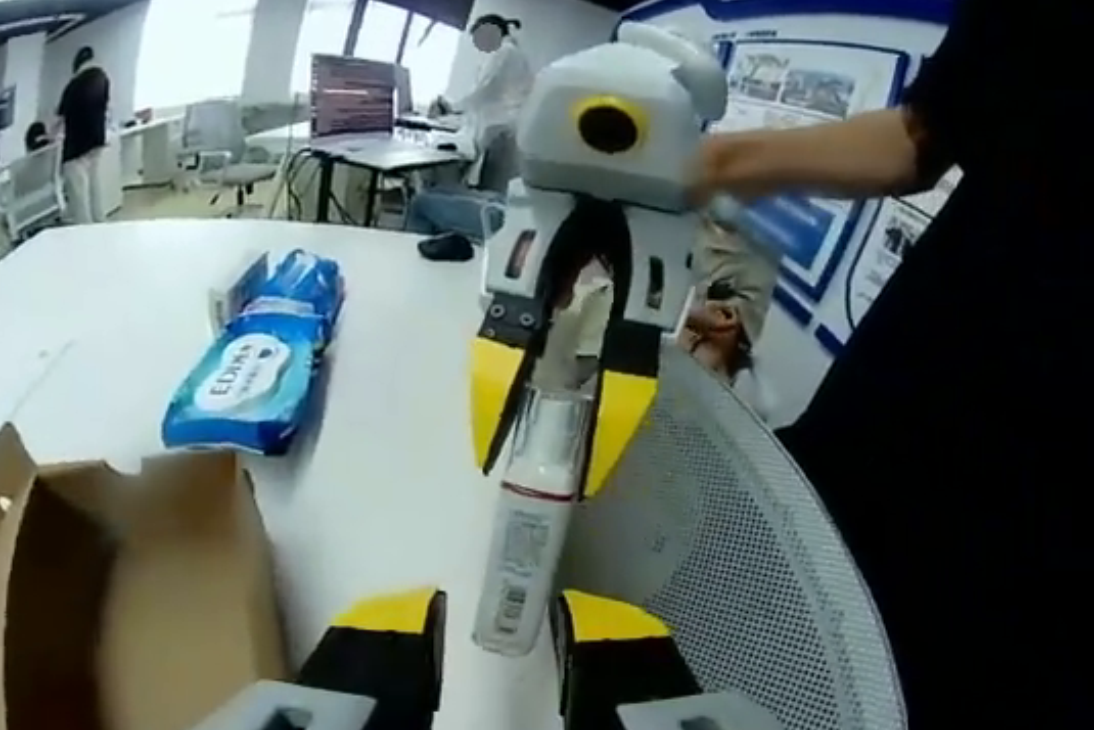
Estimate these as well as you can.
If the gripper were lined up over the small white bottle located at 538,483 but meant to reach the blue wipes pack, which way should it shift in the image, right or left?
left
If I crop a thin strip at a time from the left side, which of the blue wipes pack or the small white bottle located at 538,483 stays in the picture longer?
the small white bottle
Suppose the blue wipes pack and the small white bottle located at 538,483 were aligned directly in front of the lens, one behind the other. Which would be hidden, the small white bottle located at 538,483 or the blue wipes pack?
the blue wipes pack
